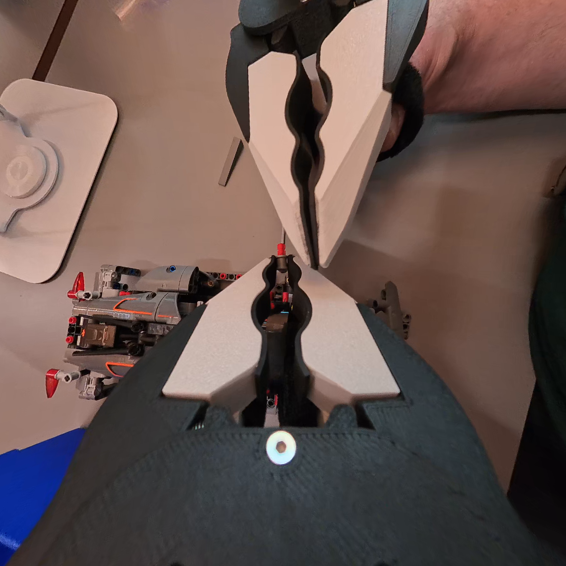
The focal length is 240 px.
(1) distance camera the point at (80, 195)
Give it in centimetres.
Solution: Along the camera's viewing axis, the point at (80, 195) is 26.3 cm out.
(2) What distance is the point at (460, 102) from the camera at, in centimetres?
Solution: The range from the camera to the point at (460, 102) is 17.8 cm.
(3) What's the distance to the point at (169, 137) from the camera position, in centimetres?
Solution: The z-distance from the camera to the point at (169, 137) is 26.0 cm.
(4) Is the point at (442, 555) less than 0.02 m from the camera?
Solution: No
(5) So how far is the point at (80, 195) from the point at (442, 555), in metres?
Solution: distance from the point at (80, 195) to the point at (442, 555) is roughly 0.364 m
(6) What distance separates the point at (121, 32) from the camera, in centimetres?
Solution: Looking through the camera, the point at (121, 32) is about 28.4 cm away.
